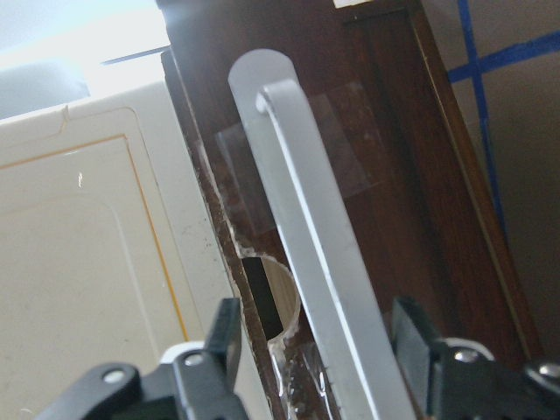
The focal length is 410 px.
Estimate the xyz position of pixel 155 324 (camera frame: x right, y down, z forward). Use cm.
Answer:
(-9.0, 7.9, 28.0)

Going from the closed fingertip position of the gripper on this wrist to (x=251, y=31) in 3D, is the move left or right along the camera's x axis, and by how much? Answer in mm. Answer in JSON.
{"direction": "left", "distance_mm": 27}

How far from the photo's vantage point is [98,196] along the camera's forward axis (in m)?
0.284

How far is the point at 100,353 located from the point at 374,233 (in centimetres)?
20.6

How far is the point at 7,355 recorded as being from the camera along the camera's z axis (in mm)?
267

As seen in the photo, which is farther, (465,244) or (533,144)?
(465,244)

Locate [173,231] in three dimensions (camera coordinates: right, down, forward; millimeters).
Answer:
(-79, 16, 286)

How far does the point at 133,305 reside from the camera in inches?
11.03

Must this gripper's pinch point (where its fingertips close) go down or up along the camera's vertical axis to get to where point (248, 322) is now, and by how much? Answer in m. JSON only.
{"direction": "down", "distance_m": 0.039}

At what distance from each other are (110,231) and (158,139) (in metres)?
0.072

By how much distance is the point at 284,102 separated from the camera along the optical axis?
140 mm

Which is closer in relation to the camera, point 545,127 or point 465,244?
point 545,127

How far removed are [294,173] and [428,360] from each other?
7.0cm

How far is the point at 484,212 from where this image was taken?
1.008 feet

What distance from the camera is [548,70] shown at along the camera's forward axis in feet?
0.749

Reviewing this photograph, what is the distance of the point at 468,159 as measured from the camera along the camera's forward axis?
30.9 centimetres

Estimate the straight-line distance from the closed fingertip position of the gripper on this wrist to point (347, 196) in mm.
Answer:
50

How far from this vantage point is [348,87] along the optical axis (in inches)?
6.95

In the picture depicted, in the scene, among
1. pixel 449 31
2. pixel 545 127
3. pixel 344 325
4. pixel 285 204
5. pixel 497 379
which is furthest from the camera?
pixel 449 31

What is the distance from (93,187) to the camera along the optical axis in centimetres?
28.4

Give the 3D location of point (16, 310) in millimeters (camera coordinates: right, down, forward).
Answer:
(-180, 67, 270)

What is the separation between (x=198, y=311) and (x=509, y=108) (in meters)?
0.247

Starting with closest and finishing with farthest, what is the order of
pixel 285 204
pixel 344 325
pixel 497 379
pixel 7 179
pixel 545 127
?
1. pixel 497 379
2. pixel 344 325
3. pixel 285 204
4. pixel 545 127
5. pixel 7 179

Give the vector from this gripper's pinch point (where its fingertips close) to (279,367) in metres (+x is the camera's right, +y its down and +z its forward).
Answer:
(-0.015, 0.026, 0.008)

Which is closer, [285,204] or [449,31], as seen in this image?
[285,204]

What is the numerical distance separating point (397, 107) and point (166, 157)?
0.174m

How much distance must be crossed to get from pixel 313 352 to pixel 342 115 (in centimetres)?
9.9
